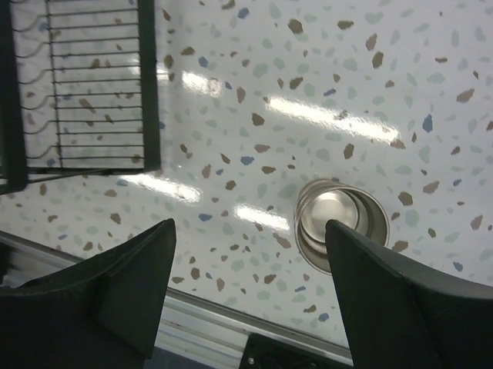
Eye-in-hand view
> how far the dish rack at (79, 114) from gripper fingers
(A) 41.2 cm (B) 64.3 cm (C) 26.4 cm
A
